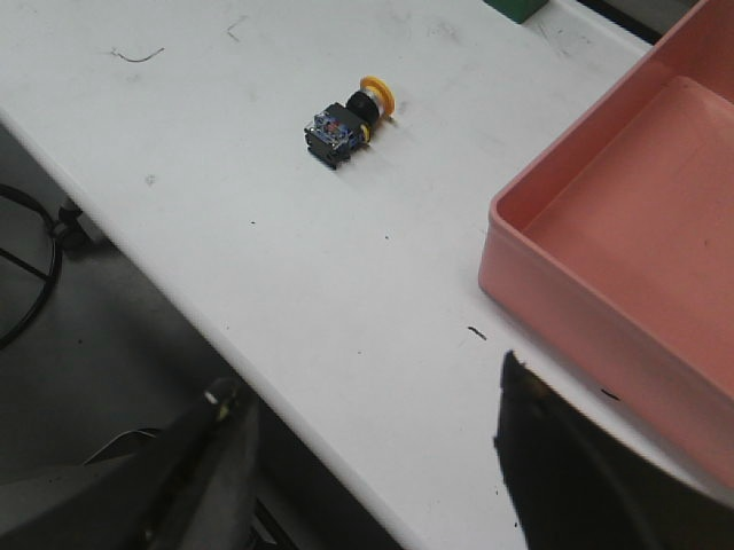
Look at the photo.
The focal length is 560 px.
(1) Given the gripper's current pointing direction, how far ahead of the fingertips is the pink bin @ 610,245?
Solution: about 12.4 inches
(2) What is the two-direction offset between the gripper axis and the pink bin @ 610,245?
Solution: 7.2 inches to the right / 2.8 inches down
